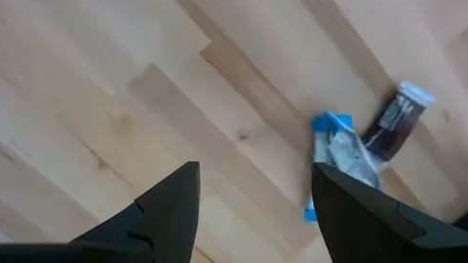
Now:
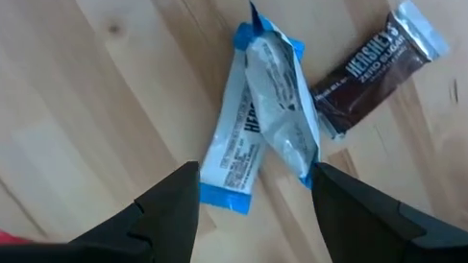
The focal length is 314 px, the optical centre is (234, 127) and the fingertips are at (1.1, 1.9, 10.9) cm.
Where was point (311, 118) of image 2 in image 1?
[370, 160]
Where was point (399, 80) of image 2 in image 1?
[413, 123]
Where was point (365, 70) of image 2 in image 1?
[391, 123]
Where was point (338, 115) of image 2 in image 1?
[383, 153]
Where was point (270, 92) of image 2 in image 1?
[344, 153]
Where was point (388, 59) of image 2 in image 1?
[403, 114]
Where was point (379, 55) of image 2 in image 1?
[396, 113]
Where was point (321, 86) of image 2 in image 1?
[367, 137]
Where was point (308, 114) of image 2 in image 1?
[369, 159]
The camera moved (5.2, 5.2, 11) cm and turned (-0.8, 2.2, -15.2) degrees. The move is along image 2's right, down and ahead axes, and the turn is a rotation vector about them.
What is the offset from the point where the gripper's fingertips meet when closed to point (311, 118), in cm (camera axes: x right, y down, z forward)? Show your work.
In image 1: (370, 160)
Lens distortion: small
With the camera's turn undone = (370, 160) rotated by (0.8, -2.2, 15.2) degrees = (343, 187)
Disparity in y = 187 − 118 = 69 px
Pixels from centre = 187 − 127 = 60 px
Depth = (focal length × move down − pixels from centre × move ahead) / disparity = (314 × 5.2 − 60 × 11) / 69 = (1632.8 − 660) / 69 = 972.8 / 69 = 14.1 cm
Right of the camera = (x − centre x) × depth / focal length = (311 − 234) × 14.1 / 314 = 3.5 cm
Down from the camera = (y − centre y) × depth / focal length = (118 − 127) × 14.1 / 314 = -0.4 cm
From the fingertips = (right, down, depth) − fingertips = (3.5, -0.4, 14.1) − (1.1, 1.9, 10.9) = (2.4, -2.3, 3.2) cm
If I closed now, would that point be between the fingertips? no
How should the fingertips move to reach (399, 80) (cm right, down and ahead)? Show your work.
In image 1: (413, 123)
Lens distortion: small
With the camera's turn undone = (413, 123) rotated by (0.8, -2.2, 15.2) degrees = (393, 163)
Disparity in y = 163 − 80 = 83 px
Pixels from centre = 163 − 127 = 36 px
Depth = (focal length × move down − pixels from centre × move ahead) / disparity = (314 × 5.2 − 36 × 11) / 83 = (1632.8 − 396) / 83 = 1236.8 / 83 = 14.9 cm
Right of the camera = (x − centre x) × depth / focal length = (399 − 234) × 14.9 / 314 = 7.8 cm
Down from the camera = (y − centre y) × depth / focal length = (80 − 127) × 14.9 / 314 = -2.2 cm
From the fingertips = (right, down, depth) − fingertips = (7.8, -2.2, 14.9) − (1.1, 1.9, 10.9) = (6.7, -4.1, 4.0) cm
If I closed now, would that point be between the fingertips? no
